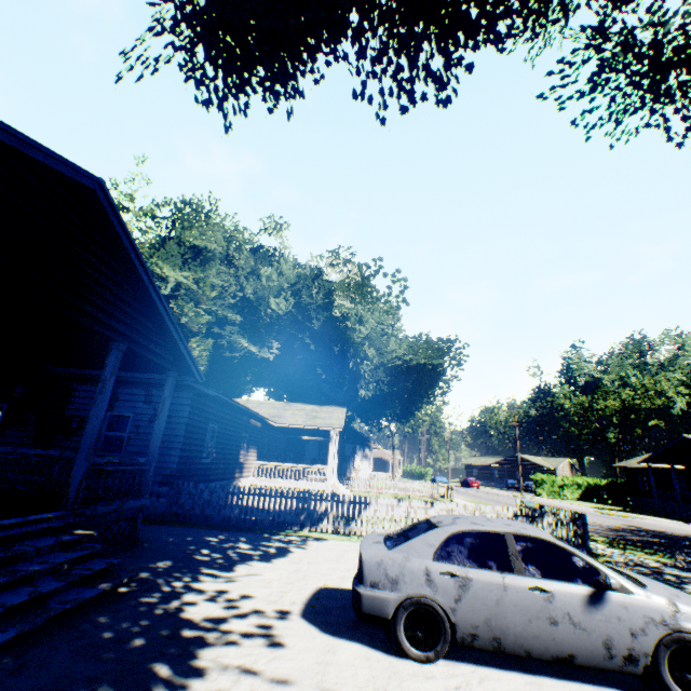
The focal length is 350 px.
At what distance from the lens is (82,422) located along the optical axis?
13.1 meters

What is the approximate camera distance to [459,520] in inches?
206

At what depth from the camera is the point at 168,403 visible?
32.3 ft

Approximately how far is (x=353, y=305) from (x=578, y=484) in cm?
3931

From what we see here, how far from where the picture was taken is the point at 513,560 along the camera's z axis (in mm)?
4656

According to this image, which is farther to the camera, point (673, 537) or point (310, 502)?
point (673, 537)

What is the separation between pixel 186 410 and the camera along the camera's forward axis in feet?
43.2

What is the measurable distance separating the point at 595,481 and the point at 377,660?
53.2 metres

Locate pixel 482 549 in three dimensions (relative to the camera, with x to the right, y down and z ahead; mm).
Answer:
(1895, 2823, 4793)

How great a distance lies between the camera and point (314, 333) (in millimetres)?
29781

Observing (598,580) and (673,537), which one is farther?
(673,537)

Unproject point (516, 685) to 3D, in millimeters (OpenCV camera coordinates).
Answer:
(2004, 3977, 4047)

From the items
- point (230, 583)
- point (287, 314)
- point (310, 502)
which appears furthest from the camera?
point (287, 314)

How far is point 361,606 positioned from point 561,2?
701 inches

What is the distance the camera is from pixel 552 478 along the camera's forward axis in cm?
4481

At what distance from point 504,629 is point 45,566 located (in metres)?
6.41

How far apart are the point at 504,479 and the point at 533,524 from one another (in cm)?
7174

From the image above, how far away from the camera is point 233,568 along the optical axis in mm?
7453

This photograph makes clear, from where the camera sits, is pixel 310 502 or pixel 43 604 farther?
pixel 310 502

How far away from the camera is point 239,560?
26.3 ft

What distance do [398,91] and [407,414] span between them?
28298 millimetres

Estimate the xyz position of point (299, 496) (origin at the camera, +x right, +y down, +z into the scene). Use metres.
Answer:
(-1.62, 5.33, 12.22)

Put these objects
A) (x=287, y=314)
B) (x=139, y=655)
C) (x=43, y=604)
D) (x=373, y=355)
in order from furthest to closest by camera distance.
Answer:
1. (x=287, y=314)
2. (x=373, y=355)
3. (x=43, y=604)
4. (x=139, y=655)
